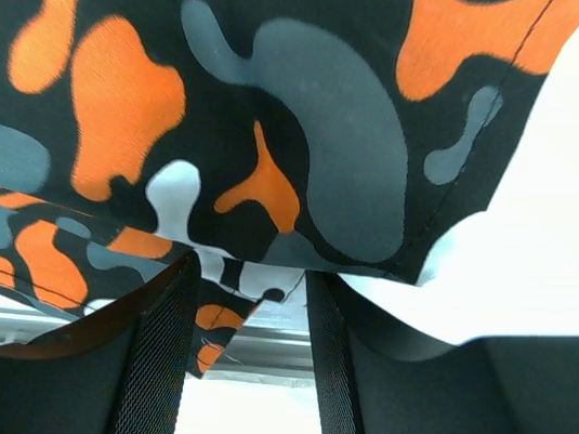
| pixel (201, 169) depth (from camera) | 11.8 centimetres |
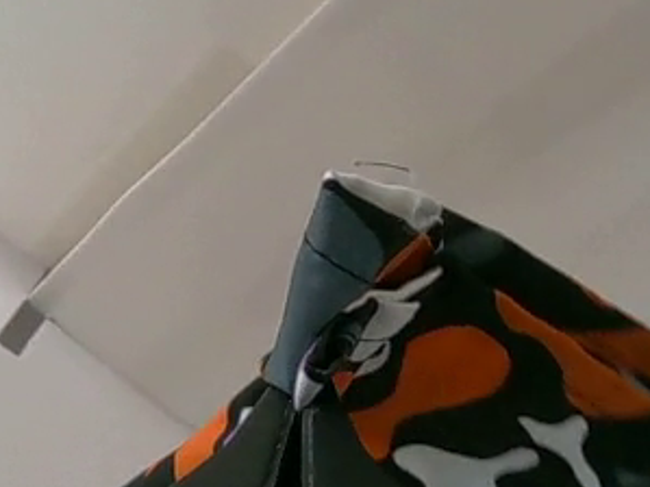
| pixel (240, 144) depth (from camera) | 86.7 centimetres |
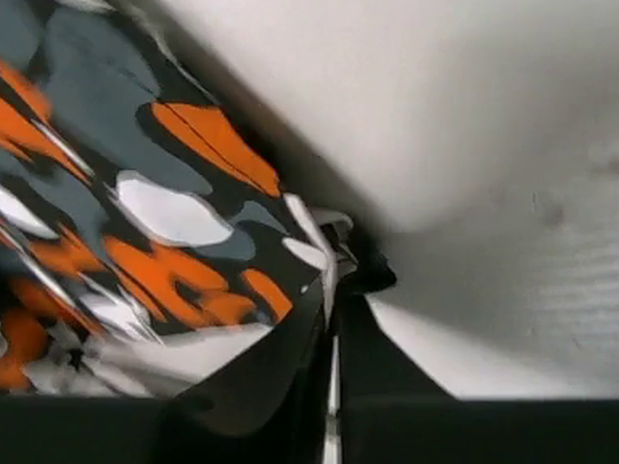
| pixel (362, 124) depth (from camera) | 9.9 centimetres |
